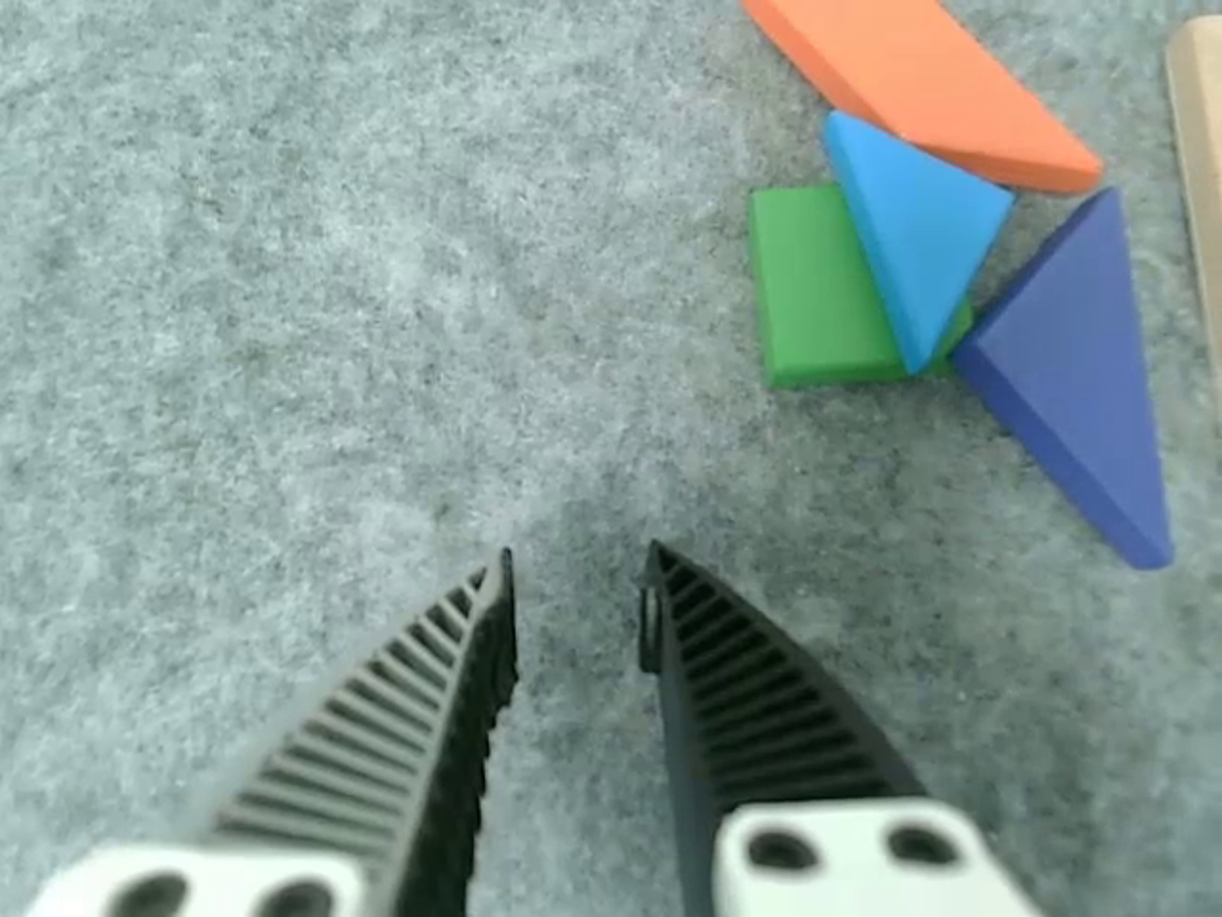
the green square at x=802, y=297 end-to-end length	0.034 m.
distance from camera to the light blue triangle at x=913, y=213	0.137 m.
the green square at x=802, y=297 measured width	0.019 m.
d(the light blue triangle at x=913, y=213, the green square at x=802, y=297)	0.021 m.
